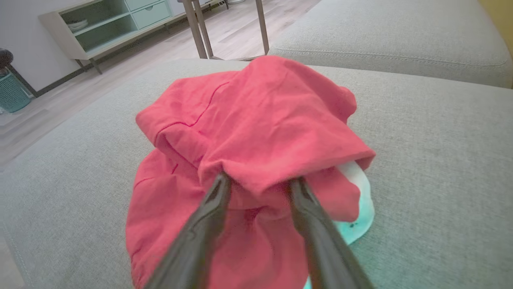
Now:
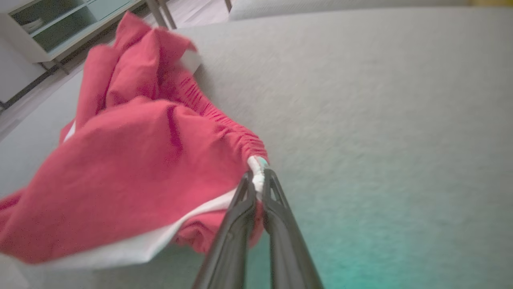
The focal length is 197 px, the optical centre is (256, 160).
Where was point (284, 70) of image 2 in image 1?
hidden
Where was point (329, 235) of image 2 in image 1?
out of view
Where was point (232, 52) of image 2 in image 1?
hidden
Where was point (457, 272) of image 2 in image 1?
out of view
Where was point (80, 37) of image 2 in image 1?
[118, 42]
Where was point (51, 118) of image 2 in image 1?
[85, 135]
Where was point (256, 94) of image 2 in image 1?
hidden
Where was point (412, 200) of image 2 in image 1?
out of view
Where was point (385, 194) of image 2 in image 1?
out of view
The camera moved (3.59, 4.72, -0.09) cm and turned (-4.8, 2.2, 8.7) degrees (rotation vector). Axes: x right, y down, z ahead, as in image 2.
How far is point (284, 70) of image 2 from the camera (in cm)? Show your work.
Same point in image 1: hidden, so can't triangulate
Depth ~ 19.5 cm
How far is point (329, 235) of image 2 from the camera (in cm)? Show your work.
Same point in image 1: out of view, so can't triangulate
Depth ~ 11.1 cm
